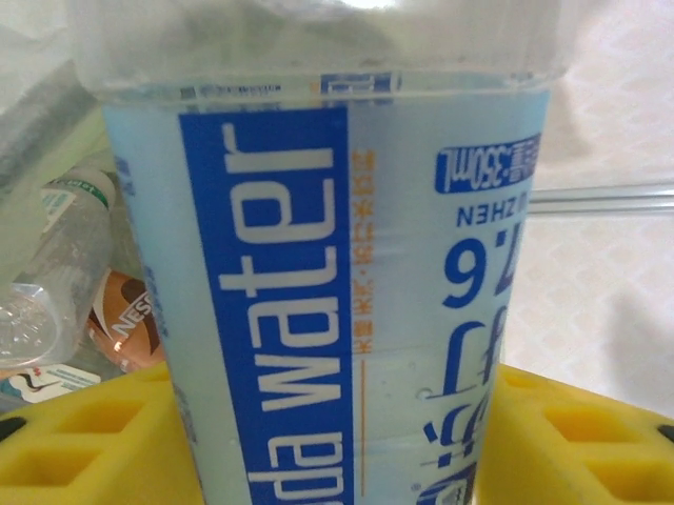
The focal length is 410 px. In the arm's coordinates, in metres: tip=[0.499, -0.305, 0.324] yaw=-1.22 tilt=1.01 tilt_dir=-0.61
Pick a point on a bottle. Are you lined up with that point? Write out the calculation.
Bottle: at (45, 305)
Spot straight below the gripper: (69, 305)
Error right in the picture ≈ -0.009 m
Error up in the picture ≈ 0.000 m
Picture right, in the arm's axes = (cos(yaw), sin(yaw)) = (cos(-1.22), sin(-1.22)) = (0.344, -0.939)
Picture up, in the arm's axes = (-sin(yaw), cos(yaw)) = (0.939, 0.344)
Move = error right * picture right + error up * picture up = -0.009 * (0.344, -0.939) + 0.000 * (0.939, 0.344) = (-0.003, 0.008) m
New position = tip + move = (0.499, -0.305) + (-0.003, 0.008) = (0.496, -0.297) m
Length of the move = sqrt((-0.003)^2 + 0.008^2) = 0.009 m
Lined up (within 0.02 m)? 0.009 < 0.02, so yes
